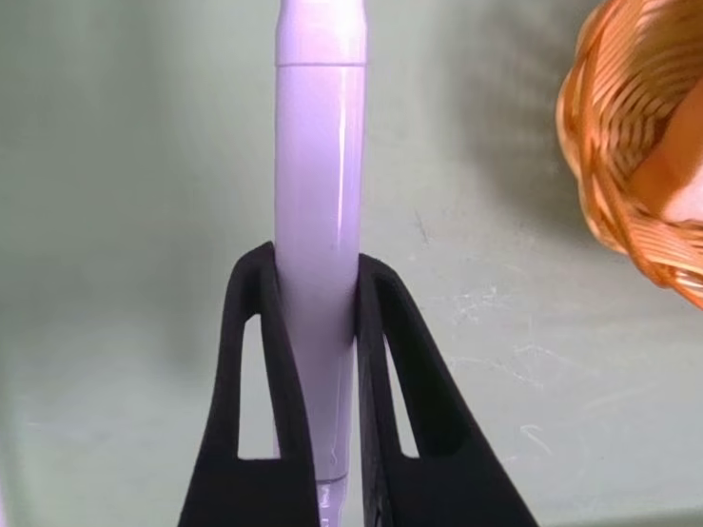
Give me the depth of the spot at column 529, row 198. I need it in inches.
8.8
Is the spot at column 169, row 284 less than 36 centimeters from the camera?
yes
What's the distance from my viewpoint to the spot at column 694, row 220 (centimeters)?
19.4
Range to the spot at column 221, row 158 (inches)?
8.2
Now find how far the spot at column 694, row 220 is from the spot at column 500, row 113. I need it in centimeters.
6.8
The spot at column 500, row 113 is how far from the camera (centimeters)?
22.0
